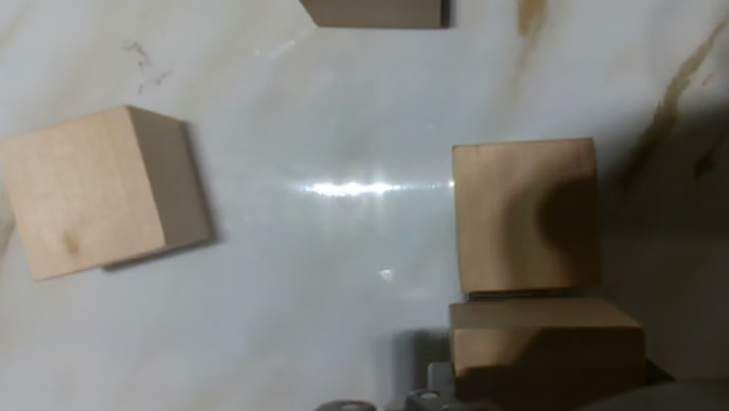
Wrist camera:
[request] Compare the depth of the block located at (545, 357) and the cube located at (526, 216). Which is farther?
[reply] the cube
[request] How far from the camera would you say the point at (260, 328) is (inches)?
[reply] ~11.4 inches
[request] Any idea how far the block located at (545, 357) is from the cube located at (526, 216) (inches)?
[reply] ~2.7 inches
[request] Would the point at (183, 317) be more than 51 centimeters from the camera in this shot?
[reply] nope
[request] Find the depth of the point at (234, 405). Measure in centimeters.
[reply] ~29.0 centimeters
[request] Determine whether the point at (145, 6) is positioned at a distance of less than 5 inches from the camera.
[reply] nope
